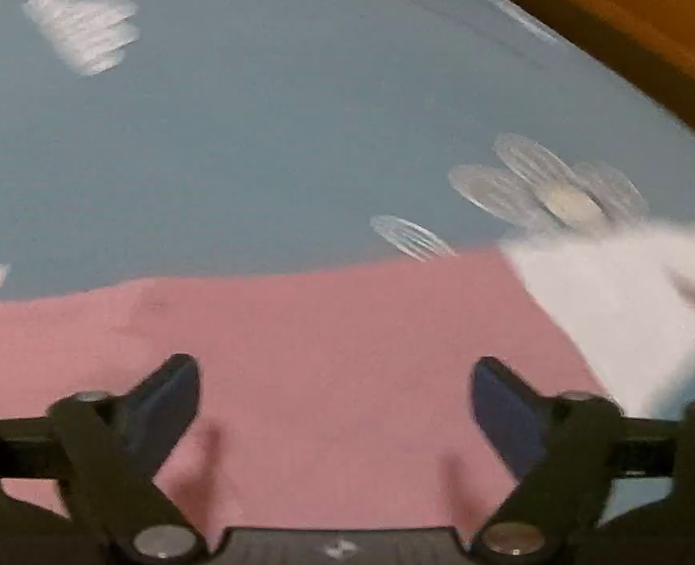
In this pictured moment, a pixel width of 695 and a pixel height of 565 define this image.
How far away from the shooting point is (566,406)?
10.0cm

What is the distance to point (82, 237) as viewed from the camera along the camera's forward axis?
0.245 m

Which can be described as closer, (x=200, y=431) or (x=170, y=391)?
(x=170, y=391)

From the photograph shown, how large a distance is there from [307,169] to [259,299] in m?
0.110

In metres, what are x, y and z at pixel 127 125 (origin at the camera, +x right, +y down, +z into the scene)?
(-0.123, -0.086, 0.308)

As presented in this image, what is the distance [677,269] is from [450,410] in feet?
0.715

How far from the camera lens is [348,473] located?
19.9cm

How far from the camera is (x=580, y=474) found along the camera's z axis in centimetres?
7.6

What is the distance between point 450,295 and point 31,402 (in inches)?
7.42

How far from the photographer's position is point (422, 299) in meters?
0.272

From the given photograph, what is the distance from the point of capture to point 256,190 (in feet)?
0.988

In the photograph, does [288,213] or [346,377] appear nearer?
[346,377]

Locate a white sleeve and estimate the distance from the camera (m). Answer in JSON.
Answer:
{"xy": [624, 303], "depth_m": 0.312}

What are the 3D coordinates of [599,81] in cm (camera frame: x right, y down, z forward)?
(26.7, -20.6, 56.0)

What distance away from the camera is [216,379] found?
0.209 meters

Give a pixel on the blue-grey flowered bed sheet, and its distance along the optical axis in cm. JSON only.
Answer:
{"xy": [226, 135], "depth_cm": 32.6}

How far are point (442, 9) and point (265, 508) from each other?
547 millimetres

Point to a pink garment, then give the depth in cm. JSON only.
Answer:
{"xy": [266, 365], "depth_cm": 22.1}

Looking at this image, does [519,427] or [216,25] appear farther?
[216,25]

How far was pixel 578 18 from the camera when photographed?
597mm
